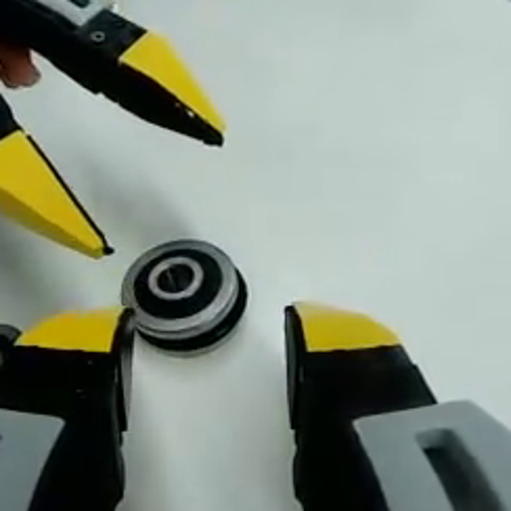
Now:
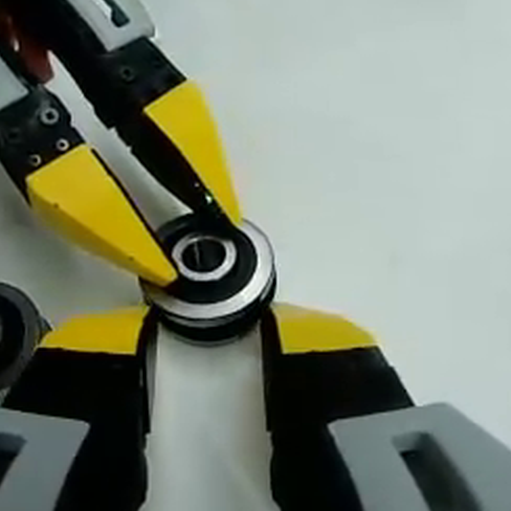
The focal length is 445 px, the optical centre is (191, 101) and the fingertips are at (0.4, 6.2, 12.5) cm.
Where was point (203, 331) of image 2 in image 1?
[174, 342]
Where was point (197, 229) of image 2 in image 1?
[171, 255]
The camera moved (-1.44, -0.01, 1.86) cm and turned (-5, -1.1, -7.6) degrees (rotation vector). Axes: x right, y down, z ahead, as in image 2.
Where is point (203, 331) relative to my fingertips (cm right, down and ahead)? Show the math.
In image 1: (174, 342)
Lens distortion: too large to triangulate
Depth ≈ 11.4 cm
Right of the camera ≈ 0.3 cm
Down from the camera ≈ 6.5 cm
Offset = (right, down, depth) - fingertips = (0.3, 6.5, 11.4) - (0.4, 6.2, 12.5) = (-0.1, 0.3, -1.1) cm
Would closing now pinch that exact spot? yes
